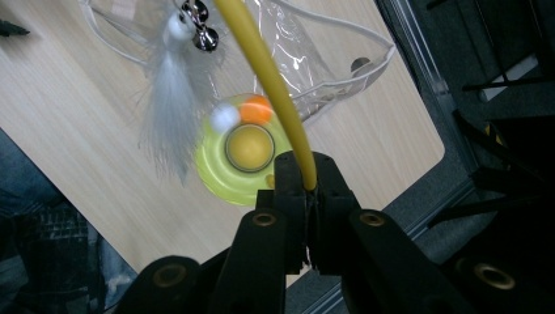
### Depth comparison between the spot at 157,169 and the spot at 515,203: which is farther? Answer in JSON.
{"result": "spot at 515,203"}

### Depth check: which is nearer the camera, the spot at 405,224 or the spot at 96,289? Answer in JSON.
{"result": "spot at 96,289"}

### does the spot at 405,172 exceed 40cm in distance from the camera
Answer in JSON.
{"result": true}

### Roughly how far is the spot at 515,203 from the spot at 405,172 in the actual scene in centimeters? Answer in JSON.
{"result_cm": 98.7}

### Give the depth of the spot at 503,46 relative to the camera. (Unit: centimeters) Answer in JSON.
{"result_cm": 138.4}

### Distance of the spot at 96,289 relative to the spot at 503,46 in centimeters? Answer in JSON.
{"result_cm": 183.9}

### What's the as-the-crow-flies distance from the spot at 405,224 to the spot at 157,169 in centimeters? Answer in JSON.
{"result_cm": 129.1}

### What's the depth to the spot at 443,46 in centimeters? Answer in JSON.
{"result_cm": 129.6}

